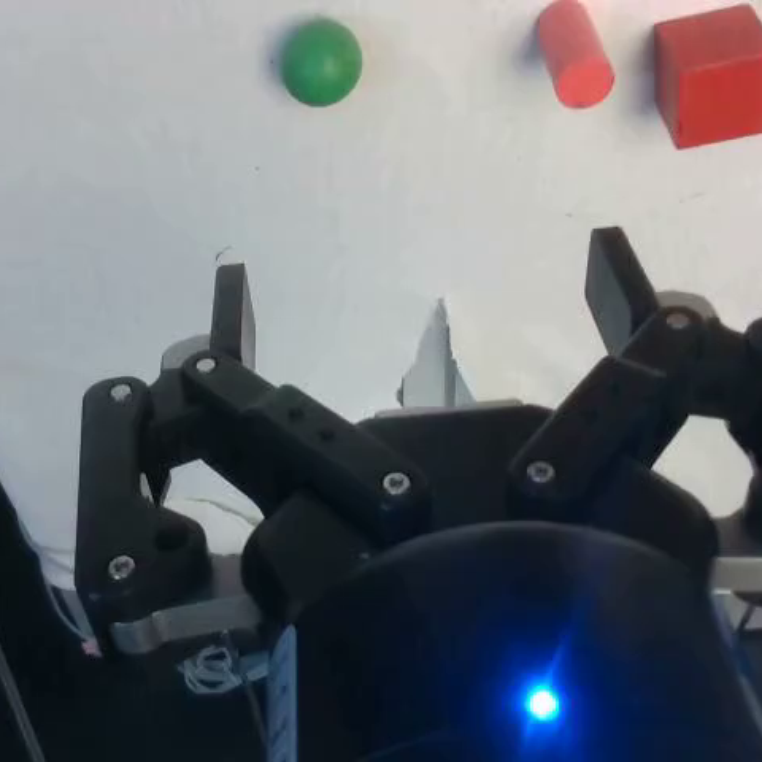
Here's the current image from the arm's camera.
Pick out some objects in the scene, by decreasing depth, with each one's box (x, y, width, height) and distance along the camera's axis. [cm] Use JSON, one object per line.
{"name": "green ball", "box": [281, 19, 81, 87], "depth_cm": 49.7}
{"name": "red cylinder", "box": [538, 0, 76, 108], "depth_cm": 47.4}

